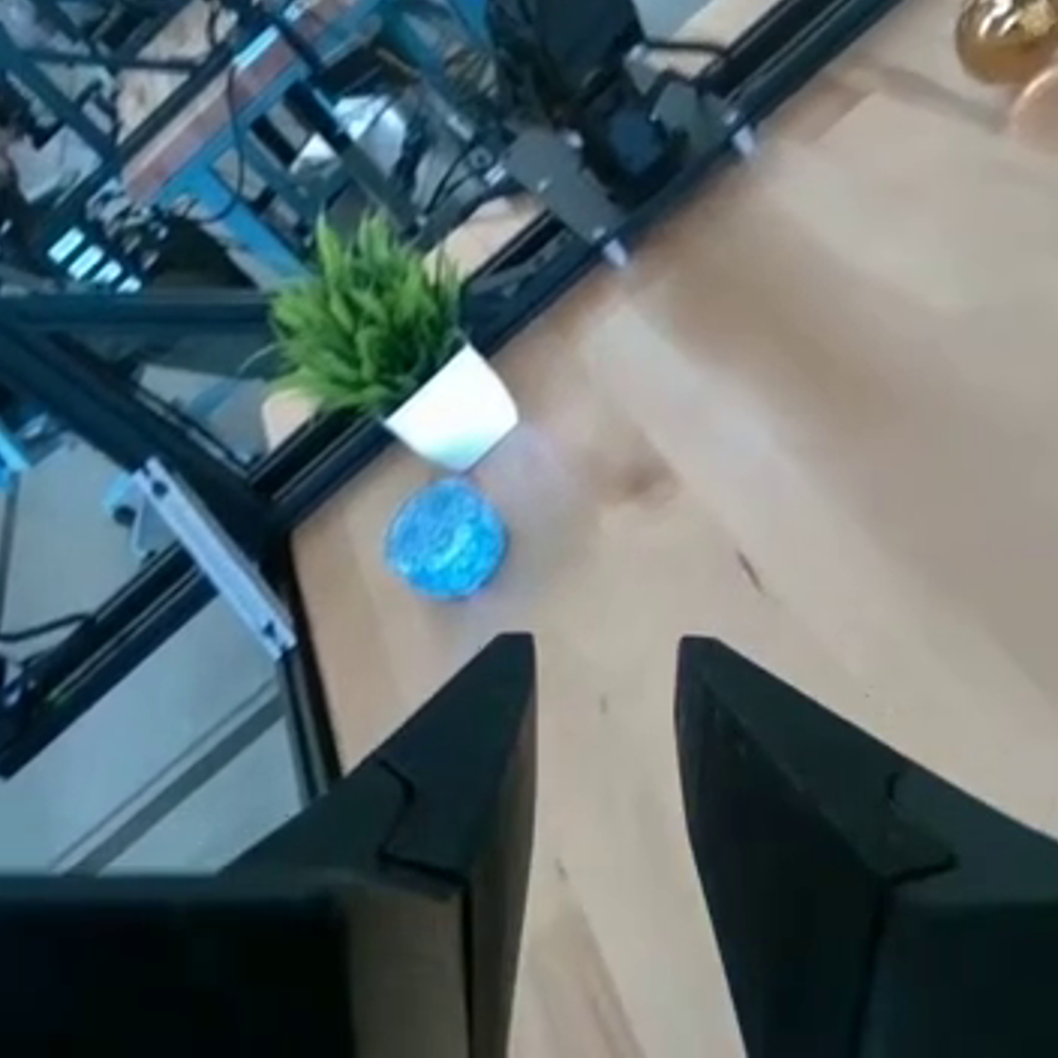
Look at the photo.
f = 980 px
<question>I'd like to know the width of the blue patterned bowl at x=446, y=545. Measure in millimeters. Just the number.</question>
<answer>66</answer>
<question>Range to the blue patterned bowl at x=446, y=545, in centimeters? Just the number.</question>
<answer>51.4</answer>
